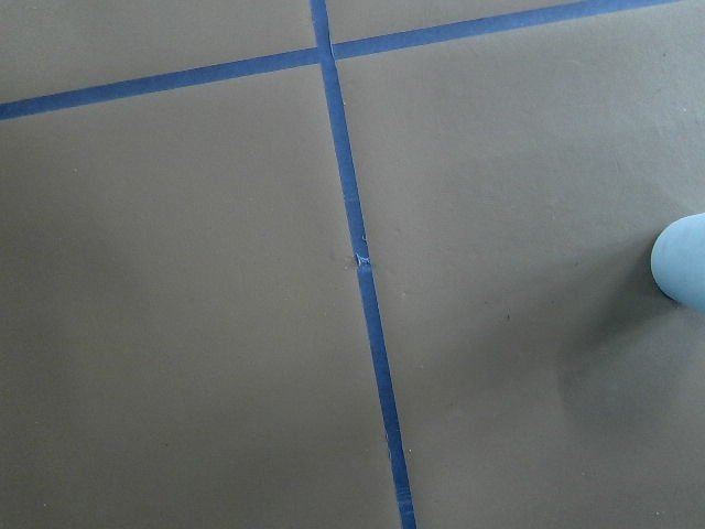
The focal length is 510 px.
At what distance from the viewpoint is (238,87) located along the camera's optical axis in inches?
12.79

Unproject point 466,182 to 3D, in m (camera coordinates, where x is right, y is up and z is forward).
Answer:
(0.073, 0.055, 0.332)

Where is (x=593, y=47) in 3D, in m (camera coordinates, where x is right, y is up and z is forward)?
(0.153, 0.140, 0.327)

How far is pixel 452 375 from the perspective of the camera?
1.119ft

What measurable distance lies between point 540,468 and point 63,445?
1.050 feet

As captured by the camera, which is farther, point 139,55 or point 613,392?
point 613,392

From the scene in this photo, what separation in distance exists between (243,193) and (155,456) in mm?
185

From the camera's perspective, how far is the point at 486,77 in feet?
1.073

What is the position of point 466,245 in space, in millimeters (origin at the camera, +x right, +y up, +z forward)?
(74, 15, 335)

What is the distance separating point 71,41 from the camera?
0.321 metres

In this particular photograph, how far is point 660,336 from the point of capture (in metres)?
0.341

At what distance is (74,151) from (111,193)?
35 millimetres

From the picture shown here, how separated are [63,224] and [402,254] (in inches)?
8.65

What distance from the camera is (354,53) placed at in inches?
12.78

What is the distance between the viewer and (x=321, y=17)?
323mm

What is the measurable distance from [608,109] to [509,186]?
0.264ft

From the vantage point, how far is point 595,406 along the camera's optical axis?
1.129 feet

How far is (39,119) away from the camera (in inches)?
12.76

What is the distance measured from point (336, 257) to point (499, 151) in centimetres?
12.5
